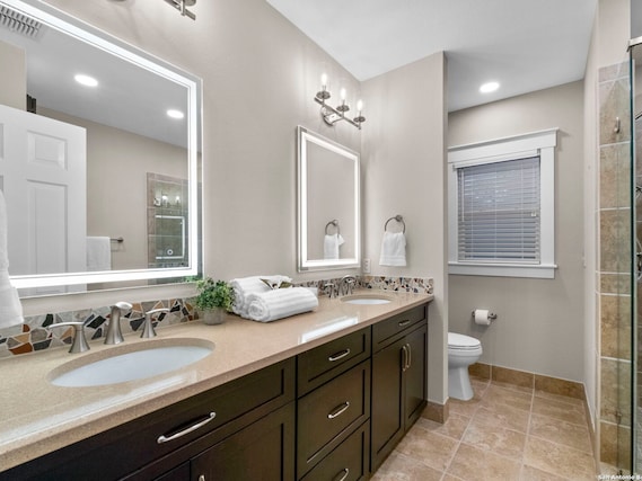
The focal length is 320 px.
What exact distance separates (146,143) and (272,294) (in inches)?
32.8

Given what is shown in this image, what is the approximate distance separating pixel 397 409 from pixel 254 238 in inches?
50.0

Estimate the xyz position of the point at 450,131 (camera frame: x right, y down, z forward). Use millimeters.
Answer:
(1269, -1066, 3034)

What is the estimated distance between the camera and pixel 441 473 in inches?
64.5

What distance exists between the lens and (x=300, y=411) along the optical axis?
3.69 feet

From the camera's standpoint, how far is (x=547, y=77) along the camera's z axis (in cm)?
240

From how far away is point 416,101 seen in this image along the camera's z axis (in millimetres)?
2286

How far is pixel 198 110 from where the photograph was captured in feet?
4.83

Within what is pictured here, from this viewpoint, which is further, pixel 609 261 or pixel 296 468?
pixel 609 261

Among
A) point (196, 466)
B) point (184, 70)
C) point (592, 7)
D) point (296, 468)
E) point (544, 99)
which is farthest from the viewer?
point (544, 99)

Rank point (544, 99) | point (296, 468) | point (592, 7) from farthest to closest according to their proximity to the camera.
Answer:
point (544, 99) → point (592, 7) → point (296, 468)

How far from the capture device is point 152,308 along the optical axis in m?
1.28

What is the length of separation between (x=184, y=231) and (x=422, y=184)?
1.61 m

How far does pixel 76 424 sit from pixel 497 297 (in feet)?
9.69

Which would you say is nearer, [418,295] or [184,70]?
[184,70]

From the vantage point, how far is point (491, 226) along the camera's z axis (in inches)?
110

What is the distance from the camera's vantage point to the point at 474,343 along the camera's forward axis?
2.42 metres

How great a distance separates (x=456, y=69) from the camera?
2368 mm

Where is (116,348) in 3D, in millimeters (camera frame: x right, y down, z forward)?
(-658, 350, 1054)

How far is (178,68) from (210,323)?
1.11 m

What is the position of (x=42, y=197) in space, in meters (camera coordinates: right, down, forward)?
(-0.90, -0.14, 1.07)

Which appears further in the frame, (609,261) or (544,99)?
(544,99)

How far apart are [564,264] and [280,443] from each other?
8.45ft
